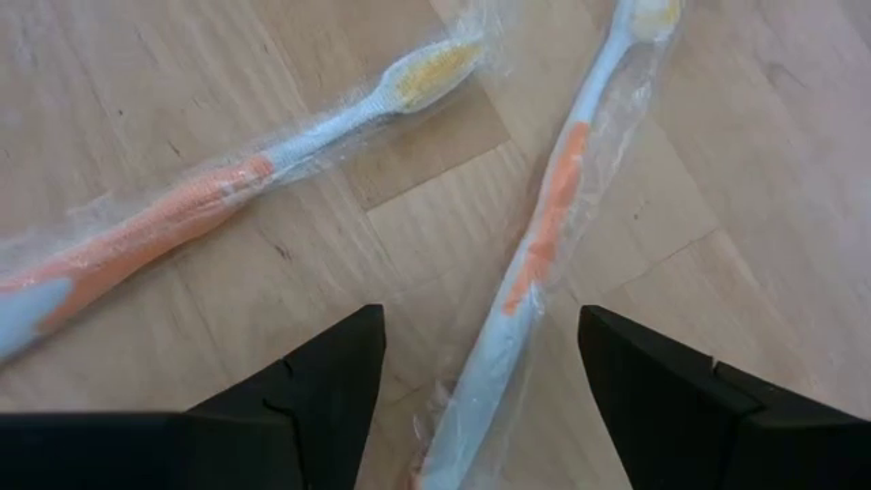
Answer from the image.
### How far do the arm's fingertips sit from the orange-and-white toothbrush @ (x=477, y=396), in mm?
19

